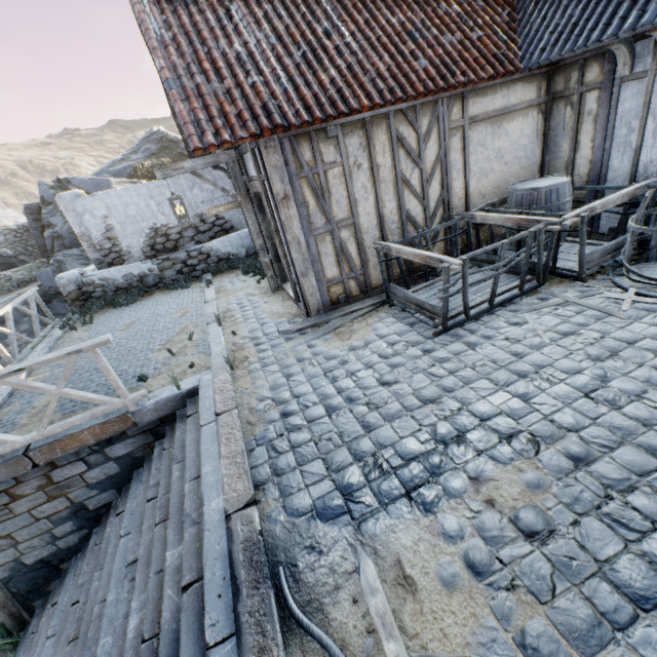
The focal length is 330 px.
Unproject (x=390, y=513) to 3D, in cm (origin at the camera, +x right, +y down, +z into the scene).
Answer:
(49, 147, 261)

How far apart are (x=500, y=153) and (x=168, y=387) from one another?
6.97 meters

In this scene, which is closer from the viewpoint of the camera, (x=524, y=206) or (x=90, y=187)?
(x=524, y=206)

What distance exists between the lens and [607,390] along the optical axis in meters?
3.14

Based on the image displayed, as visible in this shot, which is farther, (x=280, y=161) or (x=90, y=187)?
(x=90, y=187)

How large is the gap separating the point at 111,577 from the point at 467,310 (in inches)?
222

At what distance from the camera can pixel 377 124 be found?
5.01 metres

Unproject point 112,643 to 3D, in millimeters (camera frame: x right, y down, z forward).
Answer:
(-2030, 2956, 3086)

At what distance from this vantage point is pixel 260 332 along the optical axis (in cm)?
603

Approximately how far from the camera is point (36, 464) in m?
4.54

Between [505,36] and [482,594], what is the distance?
783 cm

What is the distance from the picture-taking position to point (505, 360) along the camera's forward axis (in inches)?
151

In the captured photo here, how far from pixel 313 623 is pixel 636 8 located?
7138 mm

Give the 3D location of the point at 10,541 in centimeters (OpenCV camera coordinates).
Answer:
(-478, 320, 494)

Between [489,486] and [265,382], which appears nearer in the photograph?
[489,486]

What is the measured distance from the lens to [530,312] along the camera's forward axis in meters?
4.56

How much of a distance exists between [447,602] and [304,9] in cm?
768

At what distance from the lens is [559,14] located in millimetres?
4926

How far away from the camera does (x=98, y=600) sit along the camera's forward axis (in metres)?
3.80

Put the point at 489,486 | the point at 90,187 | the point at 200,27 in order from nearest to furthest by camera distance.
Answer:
1. the point at 489,486
2. the point at 200,27
3. the point at 90,187

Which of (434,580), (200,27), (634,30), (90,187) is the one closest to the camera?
(434,580)

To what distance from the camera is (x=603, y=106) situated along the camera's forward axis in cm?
523

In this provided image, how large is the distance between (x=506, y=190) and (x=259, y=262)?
6.66 metres
